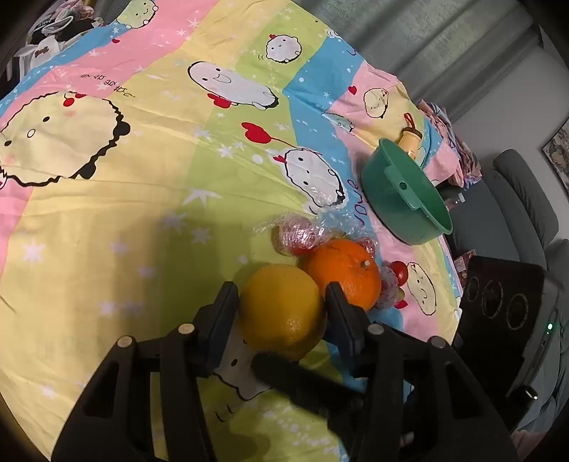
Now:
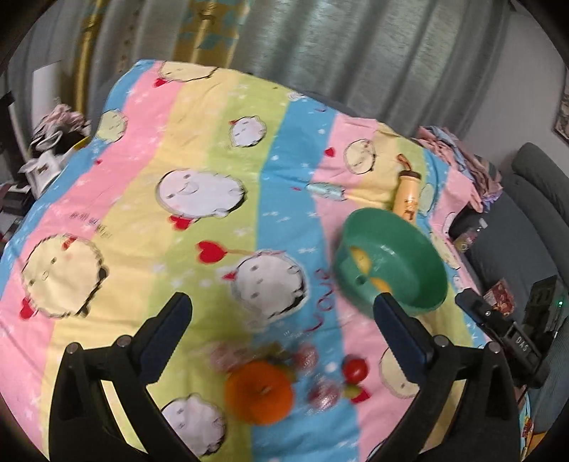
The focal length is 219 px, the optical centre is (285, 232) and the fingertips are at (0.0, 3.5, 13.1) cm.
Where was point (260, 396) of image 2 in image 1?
[360, 268]
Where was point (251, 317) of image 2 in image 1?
[307, 202]
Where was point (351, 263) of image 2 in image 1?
[394, 170]
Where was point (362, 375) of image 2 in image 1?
[404, 279]
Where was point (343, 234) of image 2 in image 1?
[369, 155]
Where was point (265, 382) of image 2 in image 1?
[361, 257]
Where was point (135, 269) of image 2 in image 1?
[169, 130]
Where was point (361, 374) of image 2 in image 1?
[403, 278]
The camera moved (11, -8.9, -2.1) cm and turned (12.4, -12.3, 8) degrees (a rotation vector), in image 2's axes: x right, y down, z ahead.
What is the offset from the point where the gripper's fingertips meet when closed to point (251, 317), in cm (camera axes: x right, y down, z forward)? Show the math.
Match in image 1: (307, 202)
Lens distortion: small
Without the rotation = (307, 202) rotated by (-12.4, 12.3, -8) degrees = (355, 243)
Shift in x = 355 - 251 = 104 px
Pixels from centre = 355 - 285 = 70 px
Depth = (focal length * move right - pixels from centre * move ahead) / shift = (219 * 11 - 70 * (-2.1)) / 104 = (2409 - (-147)) / 104 = 2556 / 104 = 24.6 cm
Right of the camera ≈ -4.0 cm
Down from the camera ≈ 10.2 cm
Offset = (right, down, depth) - fingertips = (-4.0, 10.2, 24.6) - (0.0, 3.5, 13.1) = (-4.0, 6.7, 11.5) cm
Between the fingers? no
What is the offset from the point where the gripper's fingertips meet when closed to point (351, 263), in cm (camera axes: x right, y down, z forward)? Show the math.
Match in image 1: (394, 170)
Lens distortion: too large to triangulate
Depth by eye ≈ 26.0 cm
Right of the camera ≈ 8.2 cm
Down from the camera ≈ 3.8 cm
Offset = (right, down, depth) - fingertips = (8.2, 3.8, 26.0) - (0.0, 3.5, 13.1) = (8.2, 0.3, 12.9) cm
Between the fingers? no
